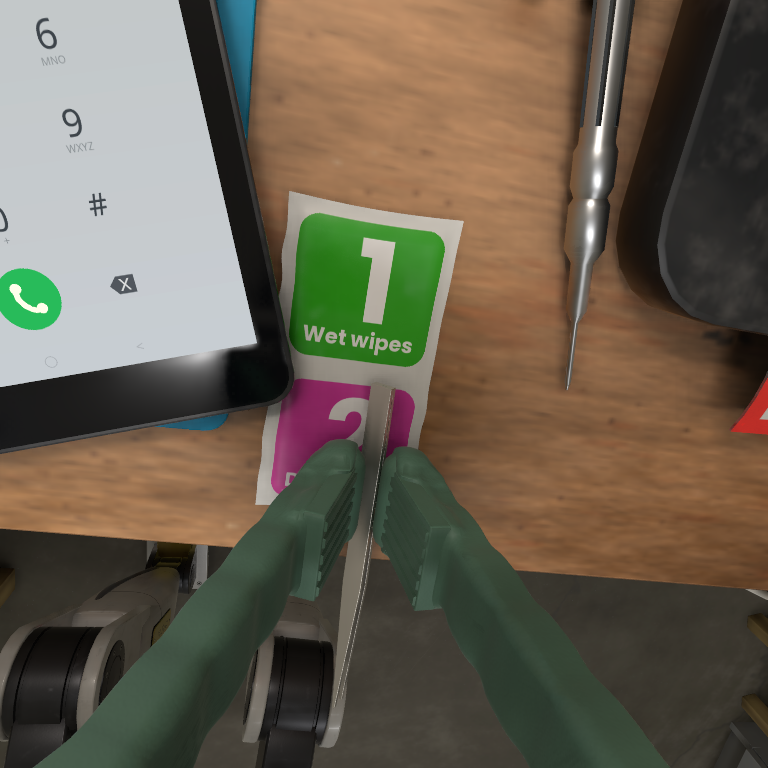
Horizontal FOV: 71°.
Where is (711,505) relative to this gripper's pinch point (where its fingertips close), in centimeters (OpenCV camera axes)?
(12.5, 1.1, 2.4)

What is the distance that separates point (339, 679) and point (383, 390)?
0.352ft

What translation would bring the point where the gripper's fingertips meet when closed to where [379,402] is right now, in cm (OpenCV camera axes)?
(0.4, -2.8, -1.2)

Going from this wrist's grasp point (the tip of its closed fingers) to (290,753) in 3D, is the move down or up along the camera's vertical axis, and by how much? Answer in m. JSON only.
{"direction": "down", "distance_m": 0.303}

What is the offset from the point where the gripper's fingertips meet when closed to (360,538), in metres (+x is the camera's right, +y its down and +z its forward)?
(-0.003, 0.016, 0.000)

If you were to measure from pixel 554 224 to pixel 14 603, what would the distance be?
3.973ft

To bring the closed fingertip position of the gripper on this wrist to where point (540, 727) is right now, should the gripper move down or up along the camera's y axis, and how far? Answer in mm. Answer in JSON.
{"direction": "down", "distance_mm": 27}

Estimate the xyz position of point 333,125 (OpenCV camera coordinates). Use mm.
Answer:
(-13, -68, 143)

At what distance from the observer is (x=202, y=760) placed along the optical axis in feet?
3.868

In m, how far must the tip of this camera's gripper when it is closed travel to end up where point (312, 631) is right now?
0.537

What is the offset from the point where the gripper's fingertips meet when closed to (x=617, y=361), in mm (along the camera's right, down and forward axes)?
(80, -41, 1)

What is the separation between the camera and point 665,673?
50.17 inches

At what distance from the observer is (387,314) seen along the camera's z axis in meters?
0.158

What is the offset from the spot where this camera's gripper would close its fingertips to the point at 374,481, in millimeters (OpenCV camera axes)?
(2, -3, -6)

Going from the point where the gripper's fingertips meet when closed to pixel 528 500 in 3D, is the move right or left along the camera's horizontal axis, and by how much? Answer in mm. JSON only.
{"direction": "right", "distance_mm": 55}

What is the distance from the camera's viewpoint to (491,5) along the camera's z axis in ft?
0.456

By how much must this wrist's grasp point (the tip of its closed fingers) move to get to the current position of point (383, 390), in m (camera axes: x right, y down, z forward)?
(0.005, -0.032, -0.014)

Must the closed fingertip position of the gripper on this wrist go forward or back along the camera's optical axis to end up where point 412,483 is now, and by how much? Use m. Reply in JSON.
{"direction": "back", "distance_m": 0.020}

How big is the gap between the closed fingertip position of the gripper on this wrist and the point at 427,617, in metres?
1.069
